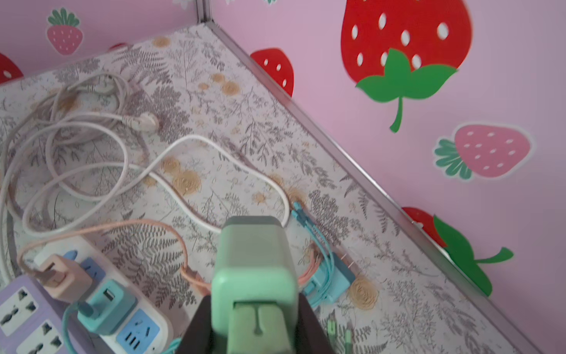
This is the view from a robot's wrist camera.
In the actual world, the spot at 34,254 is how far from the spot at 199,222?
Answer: Around 218 mm.
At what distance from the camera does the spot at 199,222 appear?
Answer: Around 360 mm.
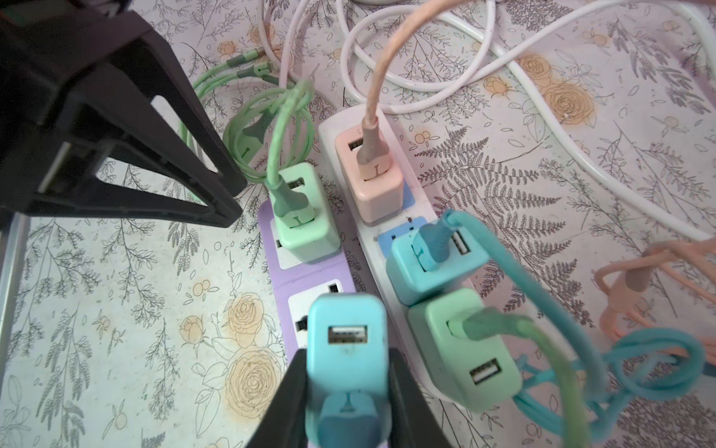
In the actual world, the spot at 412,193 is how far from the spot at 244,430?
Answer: Around 179 mm.
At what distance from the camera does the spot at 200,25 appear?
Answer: Around 275 mm.
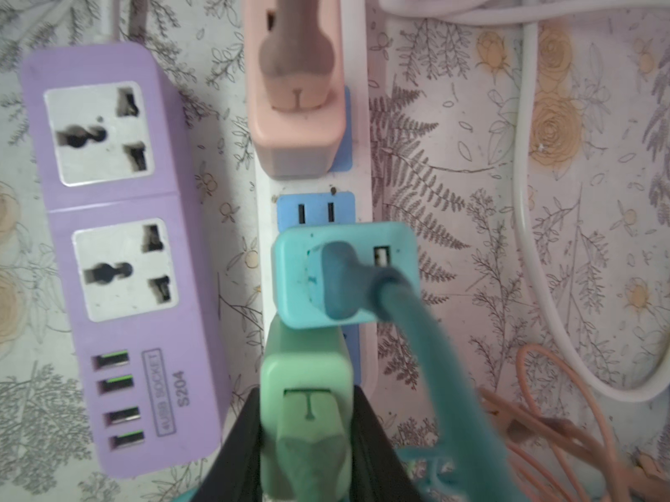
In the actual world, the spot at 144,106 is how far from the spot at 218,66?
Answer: Around 50 mm.
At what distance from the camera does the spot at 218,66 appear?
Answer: Around 133 mm.
